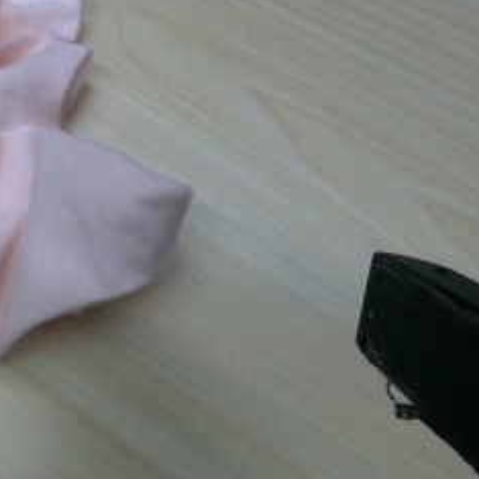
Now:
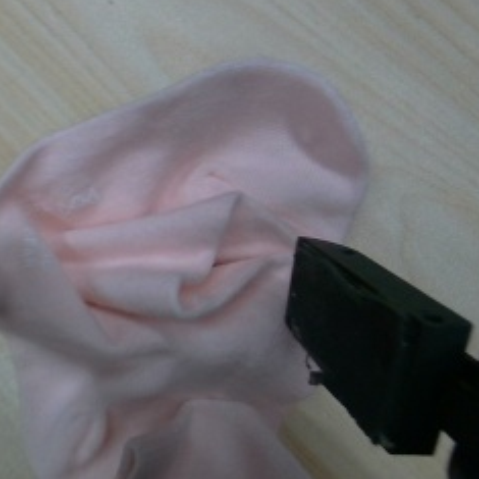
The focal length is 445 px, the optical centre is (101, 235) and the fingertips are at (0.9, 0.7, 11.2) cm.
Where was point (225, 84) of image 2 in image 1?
out of view
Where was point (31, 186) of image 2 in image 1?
out of view
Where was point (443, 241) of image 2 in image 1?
[144, 33]
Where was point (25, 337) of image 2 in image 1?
out of view
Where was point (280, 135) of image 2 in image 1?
out of view
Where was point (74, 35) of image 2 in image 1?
out of view
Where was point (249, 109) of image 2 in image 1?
out of view
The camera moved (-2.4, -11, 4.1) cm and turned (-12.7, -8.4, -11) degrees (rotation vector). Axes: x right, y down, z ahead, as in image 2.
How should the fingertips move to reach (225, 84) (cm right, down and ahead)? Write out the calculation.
Same point in image 1: out of view, so can't triangulate
Depth by eye ~ 10.2 cm
Right of the camera = (x - centre x) * depth / focal length = (225 - 101) * 10.2 / 445 = 2.8 cm
Down from the camera = (y - centre y) * depth / focal length = (84 - 235) * 10.2 / 445 = -3.5 cm
From the fingertips = (right, down, depth) - fingertips = (2.8, -3.5, 10.2) - (0.9, 0.7, 11.2) = (1.9, -4.2, -1.0) cm
Between the fingers? no
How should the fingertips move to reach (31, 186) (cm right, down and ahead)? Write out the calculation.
Same point in image 1: out of view, so can't triangulate
Depth by eye ~ 11.0 cm
Right of the camera = (x - centre x) * depth / focal length = (31 - 101) * 11.0 / 445 = -1.7 cm
Down from the camera = (y - centre y) * depth / focal length = (186 - 235) * 11.0 / 445 = -1.2 cm
From the fingertips = (right, down, depth) - fingertips = (-1.7, -1.2, 11.0) - (0.9, 0.7, 11.2) = (-2.6, -1.9, -0.2) cm
Between the fingers? no
